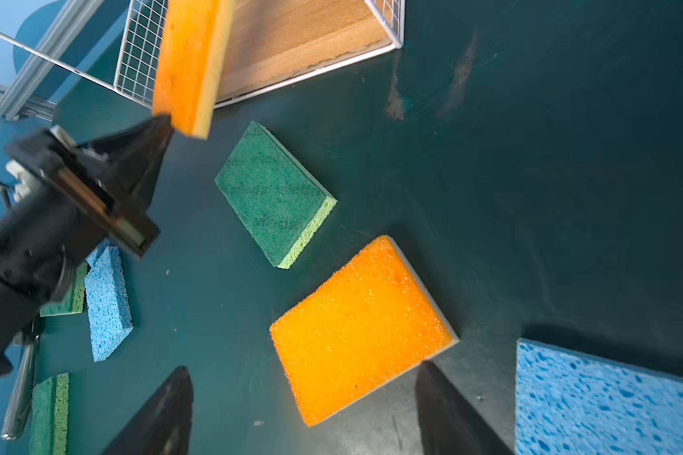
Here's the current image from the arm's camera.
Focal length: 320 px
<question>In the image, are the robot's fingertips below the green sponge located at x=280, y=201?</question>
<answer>Yes.</answer>
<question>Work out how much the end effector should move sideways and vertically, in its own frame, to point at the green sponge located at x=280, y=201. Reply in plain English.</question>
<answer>The alignment correction needed for the green sponge located at x=280, y=201 in the gripper frame is 1.4 cm left and 3.1 cm down.</answer>
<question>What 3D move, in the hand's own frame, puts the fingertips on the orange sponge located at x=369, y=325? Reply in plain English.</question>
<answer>The fingertips will meet the orange sponge located at x=369, y=325 after a gripper-frame move of 4.7 cm right, 7.0 cm down and 9.1 cm forward.</answer>
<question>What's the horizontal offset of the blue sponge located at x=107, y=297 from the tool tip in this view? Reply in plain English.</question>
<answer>To line the gripper up with the blue sponge located at x=107, y=297, it needs to move 25.4 cm left.</answer>
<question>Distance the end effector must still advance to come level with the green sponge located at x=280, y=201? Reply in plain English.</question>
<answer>The fingertips would come level with the green sponge located at x=280, y=201 after a forward move of 18.0 cm.</answer>
